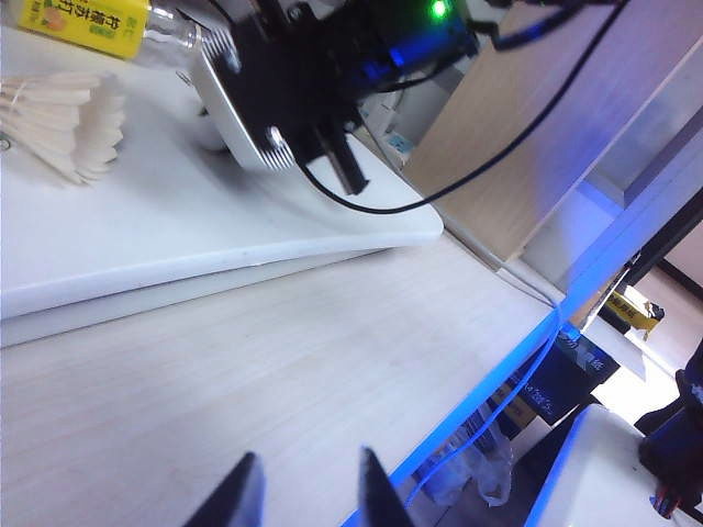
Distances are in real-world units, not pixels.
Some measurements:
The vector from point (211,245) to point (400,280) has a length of 27 cm.
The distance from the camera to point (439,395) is 42 cm.
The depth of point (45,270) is 22 cm.
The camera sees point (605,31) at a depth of 56 cm.
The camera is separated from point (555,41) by 60 cm.
